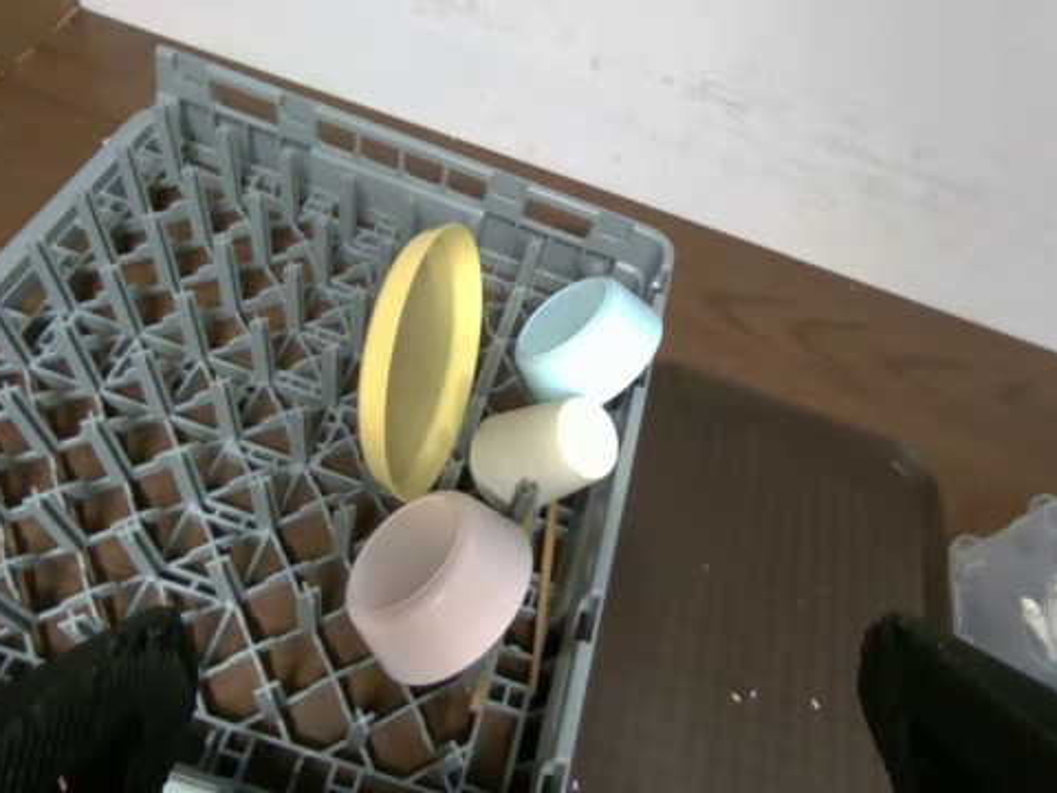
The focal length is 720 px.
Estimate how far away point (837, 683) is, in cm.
53.6
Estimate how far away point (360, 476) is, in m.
0.533
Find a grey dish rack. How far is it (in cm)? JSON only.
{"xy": [91, 463], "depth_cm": 50.1}
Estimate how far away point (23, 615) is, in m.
0.437
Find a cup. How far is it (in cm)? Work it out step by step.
Location: (439, 580)
Edges: (372, 650), (504, 518)
Span in pixels = √((504 - 372)² + (650 - 518)²) = 187 px
Actual span ≈ 10.7 cm
Distance = focal length · actual span / span in pixels = 720 · 10.7 / 187 = 41.2 cm
